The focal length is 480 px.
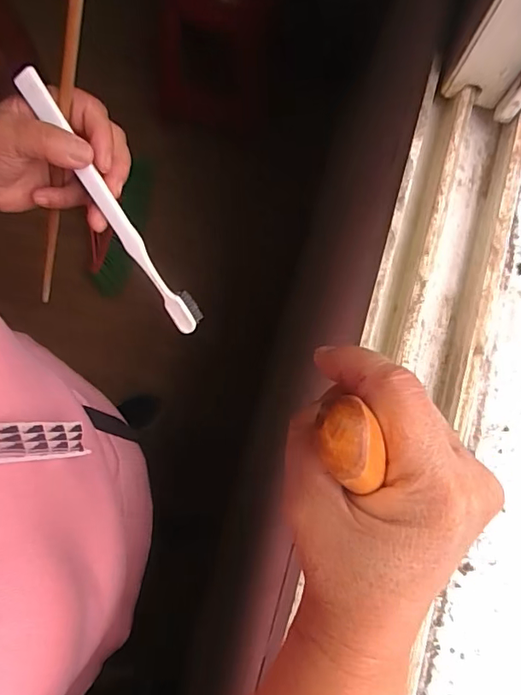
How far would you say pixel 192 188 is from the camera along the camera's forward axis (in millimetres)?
1409

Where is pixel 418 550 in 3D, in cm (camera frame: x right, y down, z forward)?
(5.0, 6.6, 15.7)

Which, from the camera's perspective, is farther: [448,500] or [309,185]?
[309,185]

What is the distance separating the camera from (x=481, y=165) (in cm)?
38.7

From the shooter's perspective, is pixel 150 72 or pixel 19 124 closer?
pixel 19 124

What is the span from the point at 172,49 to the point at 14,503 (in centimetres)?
132.9

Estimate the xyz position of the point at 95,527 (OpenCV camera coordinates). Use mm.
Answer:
(-107, 116, 296)

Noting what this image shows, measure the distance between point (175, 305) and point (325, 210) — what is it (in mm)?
1148

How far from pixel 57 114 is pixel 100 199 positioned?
0.174ft

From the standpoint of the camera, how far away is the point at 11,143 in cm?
28.3

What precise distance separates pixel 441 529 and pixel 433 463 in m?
0.021

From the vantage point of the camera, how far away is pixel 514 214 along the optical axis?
0.357 m

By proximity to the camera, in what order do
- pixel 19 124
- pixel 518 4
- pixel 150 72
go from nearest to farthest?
1. pixel 19 124
2. pixel 518 4
3. pixel 150 72

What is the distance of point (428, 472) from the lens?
155 millimetres

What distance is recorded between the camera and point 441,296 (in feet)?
1.181

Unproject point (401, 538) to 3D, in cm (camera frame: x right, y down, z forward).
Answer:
(4.4, 6.1, 15.6)

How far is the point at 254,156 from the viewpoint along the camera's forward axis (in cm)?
136.3

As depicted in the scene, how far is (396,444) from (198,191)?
1362 mm

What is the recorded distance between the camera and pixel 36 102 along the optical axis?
292 millimetres

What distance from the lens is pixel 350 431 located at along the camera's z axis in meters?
0.141

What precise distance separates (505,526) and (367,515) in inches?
7.82

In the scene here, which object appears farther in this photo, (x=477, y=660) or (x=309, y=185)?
(x=309, y=185)

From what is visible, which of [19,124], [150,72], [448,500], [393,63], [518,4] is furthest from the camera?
[150,72]
